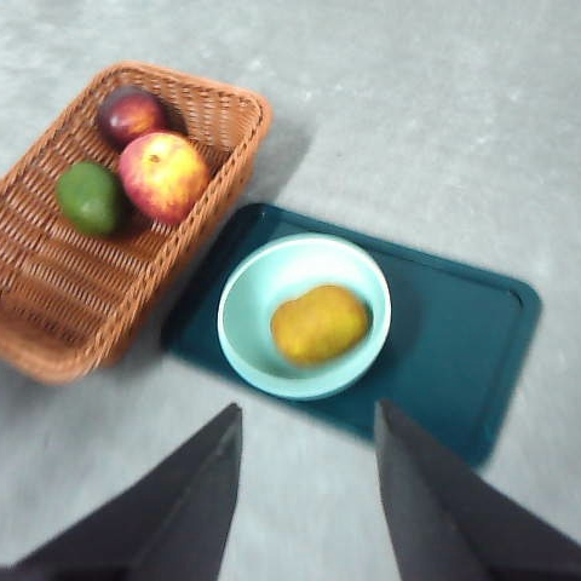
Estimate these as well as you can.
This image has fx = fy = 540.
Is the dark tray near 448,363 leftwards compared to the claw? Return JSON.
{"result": false}
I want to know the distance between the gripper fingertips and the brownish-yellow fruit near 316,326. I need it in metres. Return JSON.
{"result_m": 0.251}
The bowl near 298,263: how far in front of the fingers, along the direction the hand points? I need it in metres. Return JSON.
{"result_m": 0.293}
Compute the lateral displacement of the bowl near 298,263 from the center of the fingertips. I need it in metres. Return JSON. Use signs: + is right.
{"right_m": -0.006}
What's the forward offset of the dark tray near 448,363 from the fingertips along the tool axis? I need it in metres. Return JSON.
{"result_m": 0.247}
